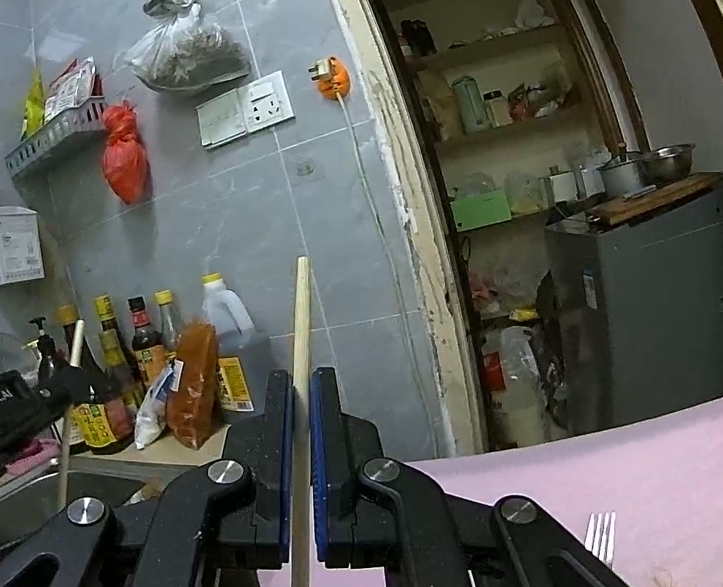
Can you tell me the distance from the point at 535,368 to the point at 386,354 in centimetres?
104.1

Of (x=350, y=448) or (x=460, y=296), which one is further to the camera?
(x=460, y=296)

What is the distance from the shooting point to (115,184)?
69.0 centimetres

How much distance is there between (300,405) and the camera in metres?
0.112

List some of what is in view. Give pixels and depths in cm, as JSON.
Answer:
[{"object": "sauce bottles", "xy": [115, 361], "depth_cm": 72.8}, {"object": "pink cloth", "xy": [655, 463], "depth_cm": 32.1}]

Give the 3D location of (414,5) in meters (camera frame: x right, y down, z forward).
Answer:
(0.298, -1.345, 1.801)

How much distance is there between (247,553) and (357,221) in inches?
25.17

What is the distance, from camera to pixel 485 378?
1.517 metres

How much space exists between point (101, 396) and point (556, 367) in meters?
1.498

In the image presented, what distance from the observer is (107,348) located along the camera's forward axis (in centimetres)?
72.5

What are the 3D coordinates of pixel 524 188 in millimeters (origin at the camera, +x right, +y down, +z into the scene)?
(718, -439, 1818)

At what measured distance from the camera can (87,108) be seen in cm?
68.4

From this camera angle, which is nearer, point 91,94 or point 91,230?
point 91,94

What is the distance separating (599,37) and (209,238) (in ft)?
5.650

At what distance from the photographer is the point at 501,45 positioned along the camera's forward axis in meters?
1.719

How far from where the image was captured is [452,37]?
1.793 meters

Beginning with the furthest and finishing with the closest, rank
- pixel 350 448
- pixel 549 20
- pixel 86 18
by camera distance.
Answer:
1. pixel 549 20
2. pixel 86 18
3. pixel 350 448

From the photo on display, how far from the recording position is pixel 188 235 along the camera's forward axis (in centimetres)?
76.1
